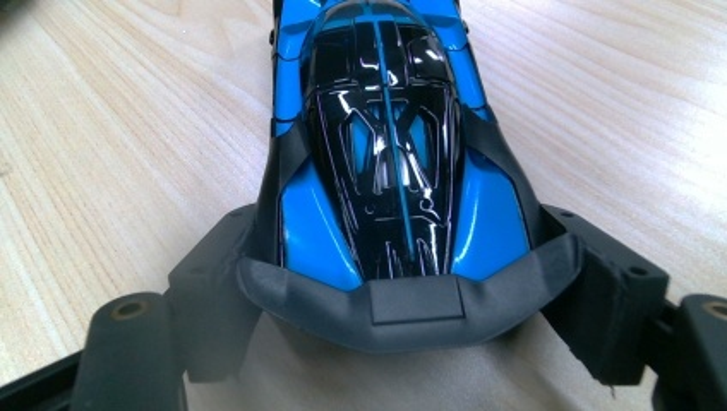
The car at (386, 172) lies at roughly 3.4 inches from the camera.
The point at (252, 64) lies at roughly 5.9 inches from the camera.
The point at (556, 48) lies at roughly 6.0 inches from the camera.
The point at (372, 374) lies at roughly 3.6 inches from the camera.
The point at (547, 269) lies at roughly 2.6 inches from the camera.
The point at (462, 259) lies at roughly 2.7 inches from the camera.
